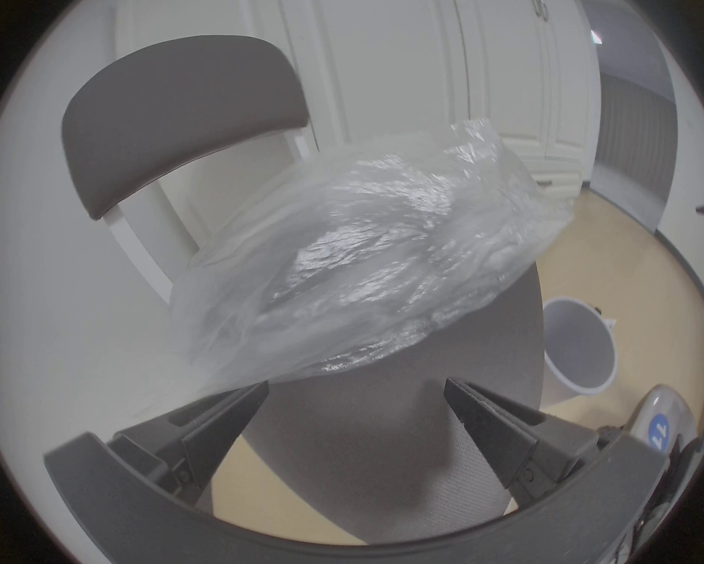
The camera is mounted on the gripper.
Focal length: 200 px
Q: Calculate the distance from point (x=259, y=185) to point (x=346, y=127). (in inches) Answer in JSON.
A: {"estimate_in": 9.4}
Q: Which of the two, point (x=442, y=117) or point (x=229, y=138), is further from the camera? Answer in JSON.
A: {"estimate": "point (x=442, y=117)"}
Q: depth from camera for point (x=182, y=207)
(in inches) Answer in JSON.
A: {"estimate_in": 15.0}
